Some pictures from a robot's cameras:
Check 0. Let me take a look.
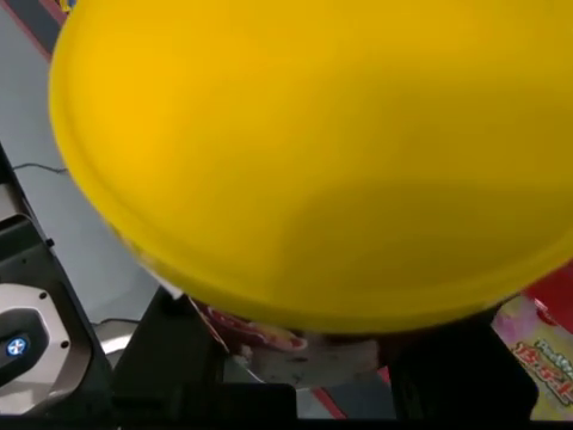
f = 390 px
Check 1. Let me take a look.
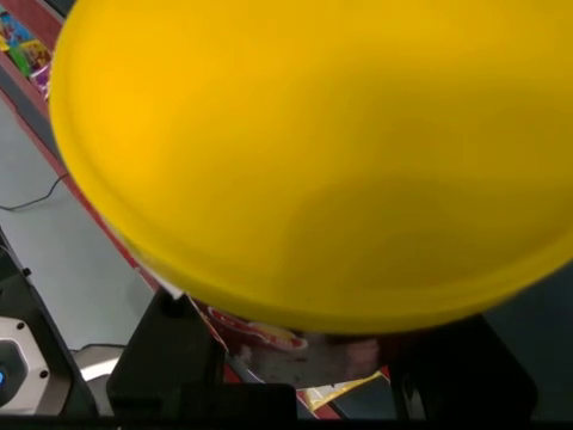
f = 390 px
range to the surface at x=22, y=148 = 5ft
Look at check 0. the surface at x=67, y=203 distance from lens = 4ft
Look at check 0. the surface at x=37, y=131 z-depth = 5ft
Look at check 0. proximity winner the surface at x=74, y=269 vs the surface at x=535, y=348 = The surface at x=535, y=348
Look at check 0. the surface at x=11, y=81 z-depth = 5ft
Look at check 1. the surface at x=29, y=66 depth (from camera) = 3ft
